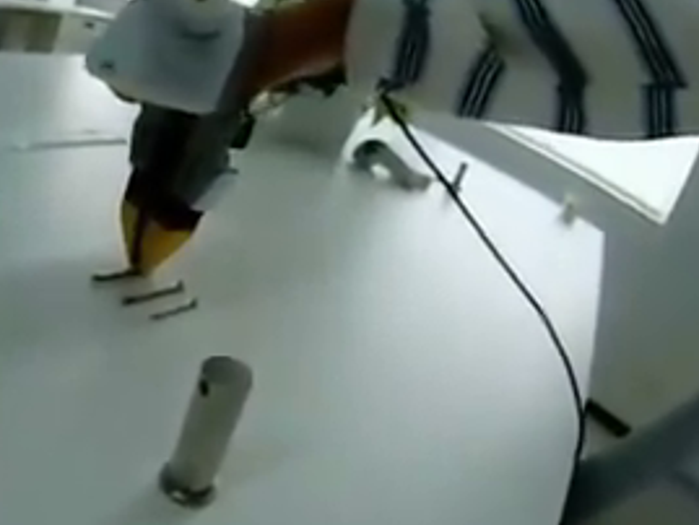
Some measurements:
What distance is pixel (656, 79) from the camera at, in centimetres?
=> The camera is 25.4 cm from pixel (656, 79).
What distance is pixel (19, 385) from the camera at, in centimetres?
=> The camera is 21.7 cm from pixel (19, 385).
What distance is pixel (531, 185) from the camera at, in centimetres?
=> The camera is 237.4 cm from pixel (531, 185).
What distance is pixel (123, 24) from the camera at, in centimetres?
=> The camera is 23.4 cm from pixel (123, 24).
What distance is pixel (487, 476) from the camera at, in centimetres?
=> The camera is 30.7 cm from pixel (487, 476).
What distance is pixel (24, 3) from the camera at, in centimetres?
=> The camera is 256.7 cm from pixel (24, 3).
